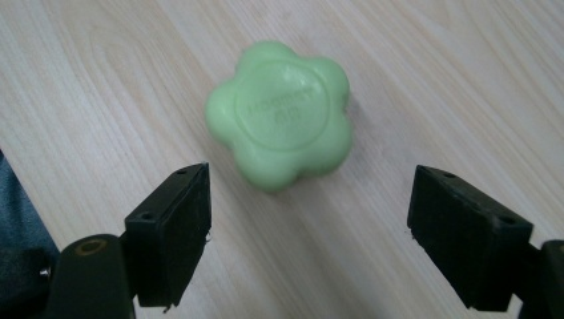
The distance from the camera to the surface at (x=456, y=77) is 0.159 metres.
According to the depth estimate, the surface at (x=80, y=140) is 0.147 metres from the camera.
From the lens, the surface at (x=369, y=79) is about 0.157 metres away.
